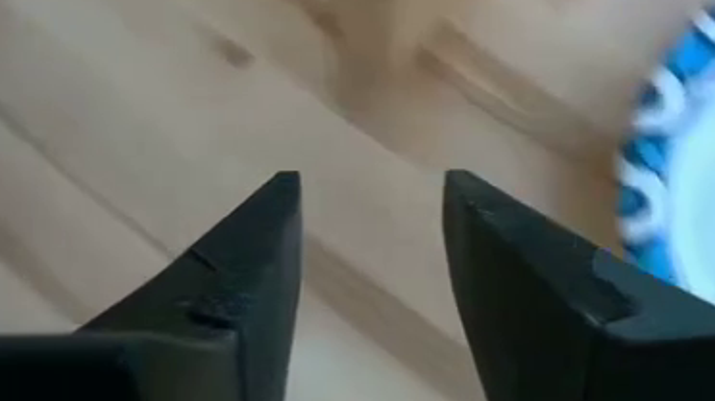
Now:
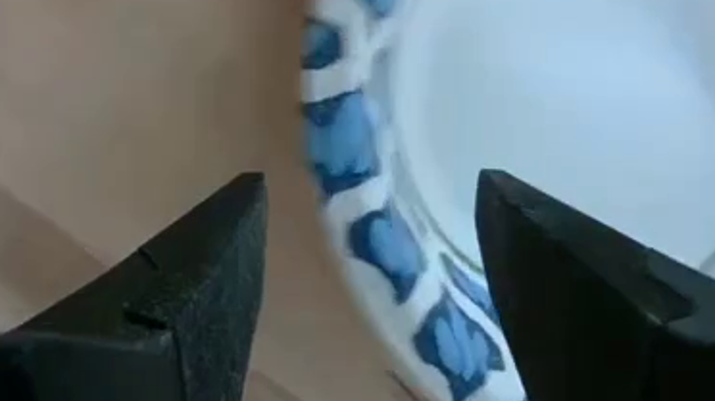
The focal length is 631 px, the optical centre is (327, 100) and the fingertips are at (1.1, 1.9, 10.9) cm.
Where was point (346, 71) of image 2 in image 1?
[652, 218]
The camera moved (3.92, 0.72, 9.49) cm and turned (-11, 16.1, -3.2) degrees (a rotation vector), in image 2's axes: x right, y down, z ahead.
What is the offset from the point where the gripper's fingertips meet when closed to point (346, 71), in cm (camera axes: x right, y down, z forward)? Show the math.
In image 1: (652, 218)
Lens distortion: small
Without the rotation = (652, 218) rotated by (11, -16.1, 3.2) degrees = (444, 101)
Disparity in x = 444 − 346 = 98 px
Pixels from centre = 444 − 327 = 117 px
Depth = (focal length × move right − pixels from centre × move ahead) / disparity = (631 × 3.92 − 117 × 9.49) / 98 = (2473.52 − 1110.33) / 98 = 1363.19 / 98 = 13.9 cm
Right of the camera = (x − centre x) × depth / focal length = (346 − 327) × 13.9 / 631 = 0.4 cm
Down from the camera = (y − centre y) × depth / focal length = (71 − 100) × 13.9 / 631 = -0.6 cm
Offset = (right, down, depth) − fingertips = (0.4, -0.6, 13.9) − (1.1, 1.9, 10.9) = (-0.7, -2.5, 3.0) cm
Would closing now pinch that exact spot? no
